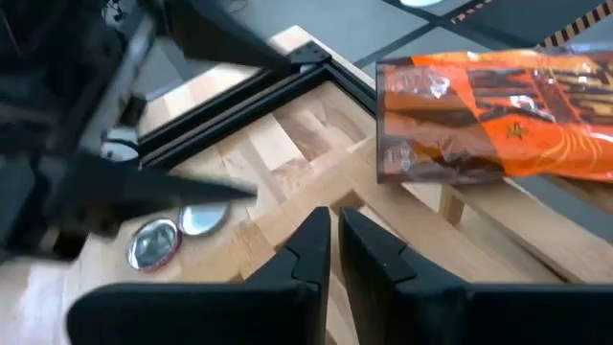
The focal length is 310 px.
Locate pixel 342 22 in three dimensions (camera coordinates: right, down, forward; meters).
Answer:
(0.237, -0.945, 1.969)

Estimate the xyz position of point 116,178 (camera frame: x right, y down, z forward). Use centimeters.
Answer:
(-8.3, 0.3, 13.5)

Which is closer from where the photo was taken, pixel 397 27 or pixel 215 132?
pixel 215 132

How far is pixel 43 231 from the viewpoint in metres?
0.128

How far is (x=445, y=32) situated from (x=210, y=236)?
176.4cm

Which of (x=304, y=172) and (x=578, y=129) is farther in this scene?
(x=304, y=172)

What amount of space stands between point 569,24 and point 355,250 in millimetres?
1973

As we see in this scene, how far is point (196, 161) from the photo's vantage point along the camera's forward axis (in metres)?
0.409

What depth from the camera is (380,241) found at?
0.252 feet

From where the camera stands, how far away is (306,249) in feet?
0.236

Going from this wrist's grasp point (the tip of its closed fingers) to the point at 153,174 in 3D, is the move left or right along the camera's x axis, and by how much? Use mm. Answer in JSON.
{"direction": "left", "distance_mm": 80}

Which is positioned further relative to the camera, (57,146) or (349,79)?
(349,79)

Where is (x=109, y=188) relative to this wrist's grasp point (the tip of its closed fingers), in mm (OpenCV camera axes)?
(-95, -11, 25)

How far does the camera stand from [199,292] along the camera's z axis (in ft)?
0.110

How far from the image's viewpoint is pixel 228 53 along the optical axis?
7.66 inches

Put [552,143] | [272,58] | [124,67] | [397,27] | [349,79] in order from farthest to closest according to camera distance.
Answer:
1. [397,27]
2. [349,79]
3. [272,58]
4. [124,67]
5. [552,143]

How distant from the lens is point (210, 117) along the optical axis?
1.482ft

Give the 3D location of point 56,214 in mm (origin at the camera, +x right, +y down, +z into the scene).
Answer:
(-103, 18, 128)

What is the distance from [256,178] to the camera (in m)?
0.366

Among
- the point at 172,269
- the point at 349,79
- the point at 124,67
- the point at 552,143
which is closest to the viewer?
the point at 552,143

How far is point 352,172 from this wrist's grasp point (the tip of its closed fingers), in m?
0.026

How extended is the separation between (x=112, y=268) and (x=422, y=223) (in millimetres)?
354

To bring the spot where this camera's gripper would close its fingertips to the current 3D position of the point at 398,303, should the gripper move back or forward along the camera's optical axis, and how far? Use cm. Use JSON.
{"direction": "back", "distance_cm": 5.1}

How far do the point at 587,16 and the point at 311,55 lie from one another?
1.757m

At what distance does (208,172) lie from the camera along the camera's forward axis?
39.2cm

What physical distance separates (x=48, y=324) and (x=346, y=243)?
381mm

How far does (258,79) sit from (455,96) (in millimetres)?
384
